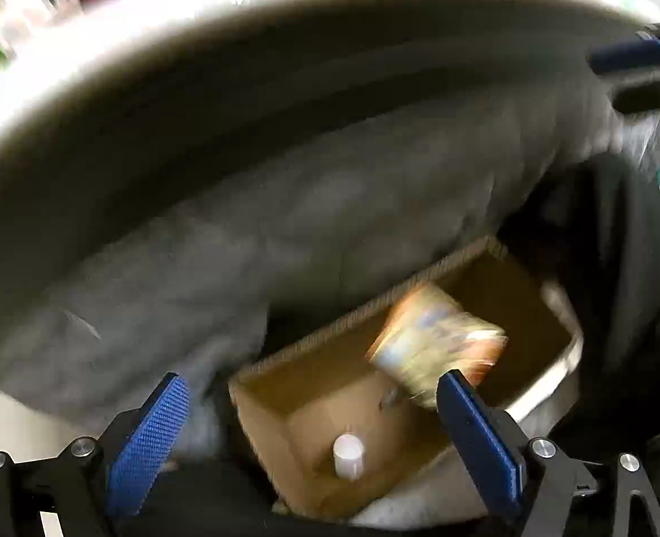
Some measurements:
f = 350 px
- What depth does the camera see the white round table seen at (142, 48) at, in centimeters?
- The camera is 6.9 centimeters from the white round table seen at (142, 48).
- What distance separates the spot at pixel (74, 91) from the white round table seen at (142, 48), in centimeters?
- Straight line: 2.2 centimeters.
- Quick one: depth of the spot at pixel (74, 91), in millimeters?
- 65 millimeters, roughly.
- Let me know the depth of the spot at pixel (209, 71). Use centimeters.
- Roughly 8.3 centimeters.
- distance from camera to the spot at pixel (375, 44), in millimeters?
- Around 103 millimeters.
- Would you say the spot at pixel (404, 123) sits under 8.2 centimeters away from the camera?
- no
